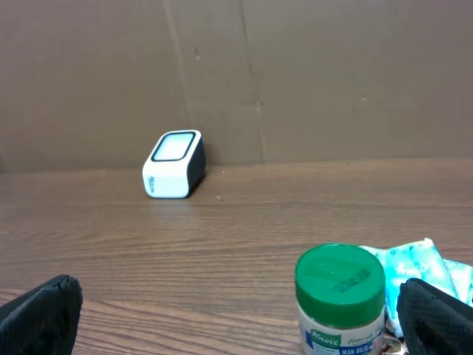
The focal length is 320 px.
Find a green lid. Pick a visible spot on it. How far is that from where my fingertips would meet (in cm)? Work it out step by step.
Where the fingertips would meet: pixel (245, 293), depth ≈ 9.5 cm
Green lid: pixel (340, 274), depth ≈ 23.4 cm
Forward = object depth - fingertip depth = 23.4 - 9.5 = 13.9 cm
Right of the fingertips ≈ 6.9 cm
Down from the fingertips ≈ 3.7 cm
Straight-line distance = sqrt(forward^2 + right^2 + down^2) = sqrt(13.9^2 + 6.9^2 + 3.7^2) = 16.0 cm
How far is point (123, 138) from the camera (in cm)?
72.9
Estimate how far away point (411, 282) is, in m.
0.089
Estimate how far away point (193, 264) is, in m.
0.399
